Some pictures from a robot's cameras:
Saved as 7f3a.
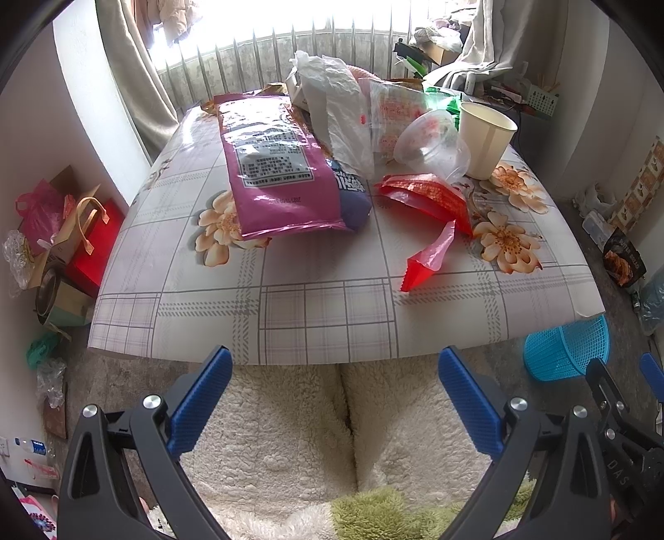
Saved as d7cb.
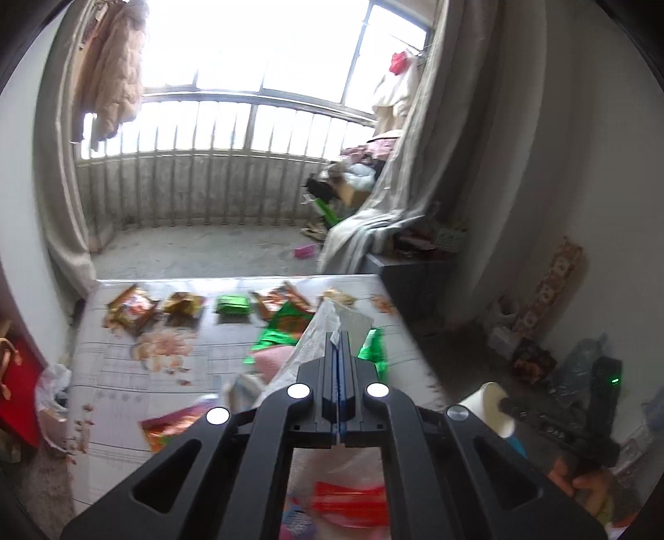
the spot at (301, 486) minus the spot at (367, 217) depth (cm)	-90.8
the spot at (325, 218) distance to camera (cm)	143.4
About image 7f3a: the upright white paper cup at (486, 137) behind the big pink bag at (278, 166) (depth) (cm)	3.3
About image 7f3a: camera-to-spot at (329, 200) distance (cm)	19.6
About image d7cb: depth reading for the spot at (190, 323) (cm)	42.1
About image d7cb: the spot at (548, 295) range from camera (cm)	112.5
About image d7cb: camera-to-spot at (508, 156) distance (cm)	96.7
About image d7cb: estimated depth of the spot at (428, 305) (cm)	131.8
